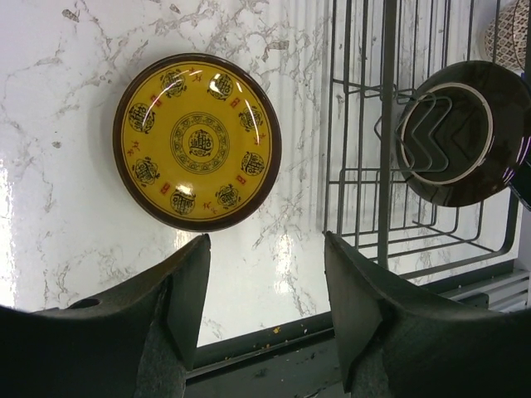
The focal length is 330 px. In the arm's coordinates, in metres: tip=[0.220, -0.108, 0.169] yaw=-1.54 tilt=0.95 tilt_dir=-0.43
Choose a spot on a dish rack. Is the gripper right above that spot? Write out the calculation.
Dish rack: pixel (378, 62)
Where the gripper would land: (175, 214)
Error right in the picture ≈ 0.261 m
Error up in the picture ≈ 0.176 m
Picture right, in the arm's axes = (cos(yaw), sin(yaw)) = (cos(-1.54), sin(-1.54)) = (0.031, -1.000)
Picture up, in the arm's axes = (-sin(yaw), cos(yaw)) = (1.000, 0.031)
Move = error right * picture right + error up * picture up = 0.261 * (0.031, -1.000) + 0.176 * (1.000, 0.031) = (0.184, -0.256) m
New position = tip + move = (0.220, -0.108) + (0.184, -0.256) = (0.404, -0.364) m
Length of the move = sqrt(0.184^2 + (-0.256)^2) = 0.315 m
Lined up (within 0.02 m)? 0.315 >= 0.02, so no
